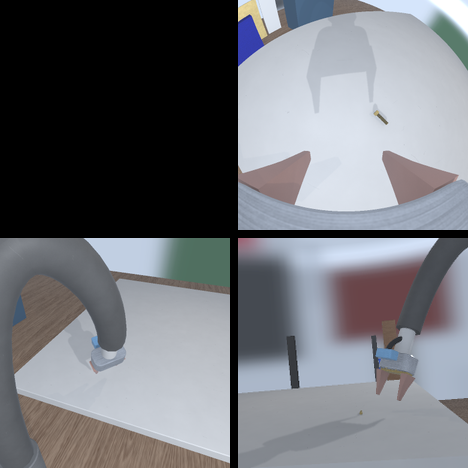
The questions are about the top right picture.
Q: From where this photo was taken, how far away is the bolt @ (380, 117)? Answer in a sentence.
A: The image puts the bolt @ (380, 117) at a depth of 0.15 meters.
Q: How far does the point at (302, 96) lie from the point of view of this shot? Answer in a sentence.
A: The point at (302, 96) lies at roughly 0.14 meters from the camera.
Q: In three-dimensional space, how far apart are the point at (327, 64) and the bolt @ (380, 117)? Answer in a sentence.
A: Taking depth into account, the point at (327, 64) and the bolt @ (380, 117) are 0.12 meters apart.
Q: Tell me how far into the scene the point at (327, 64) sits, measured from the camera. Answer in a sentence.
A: The distance between the lens and the point at (327, 64) is 0.16 meters.
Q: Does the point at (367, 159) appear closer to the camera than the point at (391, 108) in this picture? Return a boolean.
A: true
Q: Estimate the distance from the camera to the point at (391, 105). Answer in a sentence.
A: The distance from the camera to the point at (391, 105) is 0.16 meters.
